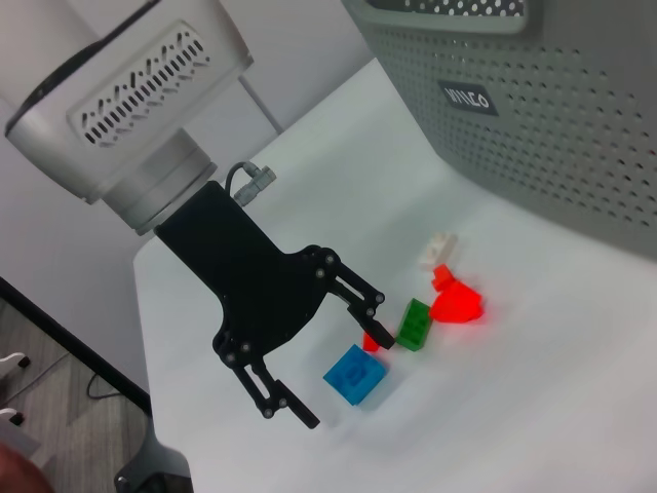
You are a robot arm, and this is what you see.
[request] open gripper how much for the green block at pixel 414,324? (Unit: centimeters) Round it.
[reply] 2 centimeters
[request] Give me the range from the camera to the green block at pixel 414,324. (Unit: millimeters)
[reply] 402 millimeters
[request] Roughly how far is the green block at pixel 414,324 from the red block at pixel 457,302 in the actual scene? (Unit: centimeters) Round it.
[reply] 3 centimeters
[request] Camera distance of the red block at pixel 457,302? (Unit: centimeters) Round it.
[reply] 39 centimeters
